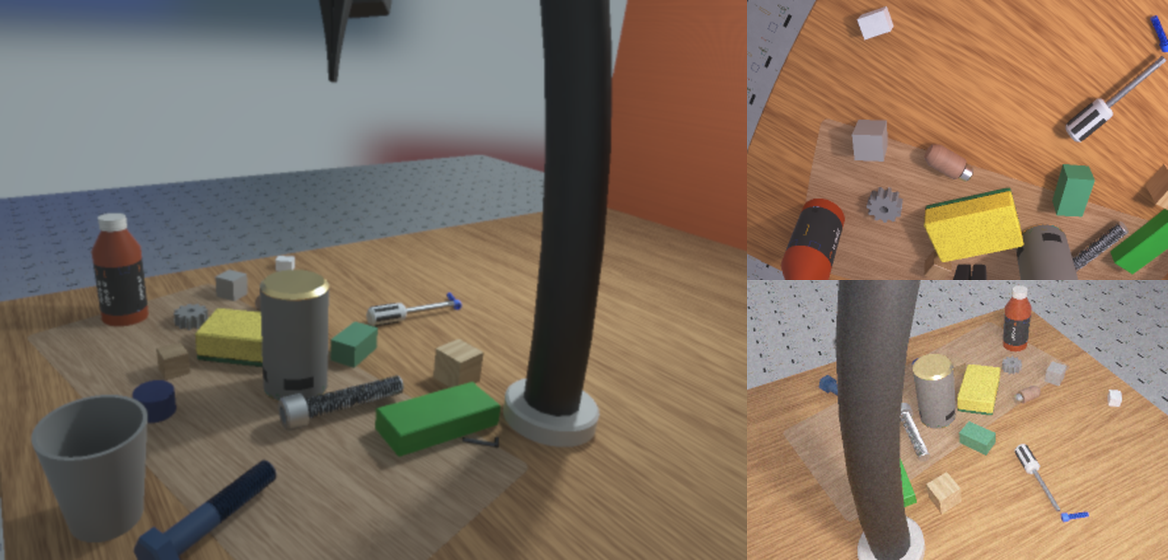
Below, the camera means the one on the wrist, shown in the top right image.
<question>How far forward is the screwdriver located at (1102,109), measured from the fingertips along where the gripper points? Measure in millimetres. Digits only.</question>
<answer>281</answer>
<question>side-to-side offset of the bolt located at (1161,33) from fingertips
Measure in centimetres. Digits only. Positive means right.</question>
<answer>16.1</answer>
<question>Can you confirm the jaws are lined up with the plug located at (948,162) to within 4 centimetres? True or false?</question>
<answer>False</answer>
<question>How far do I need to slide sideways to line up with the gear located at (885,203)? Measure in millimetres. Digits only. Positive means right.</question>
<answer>-125</answer>
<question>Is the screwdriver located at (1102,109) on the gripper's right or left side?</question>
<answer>right</answer>
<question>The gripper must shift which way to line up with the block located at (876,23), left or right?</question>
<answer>left</answer>
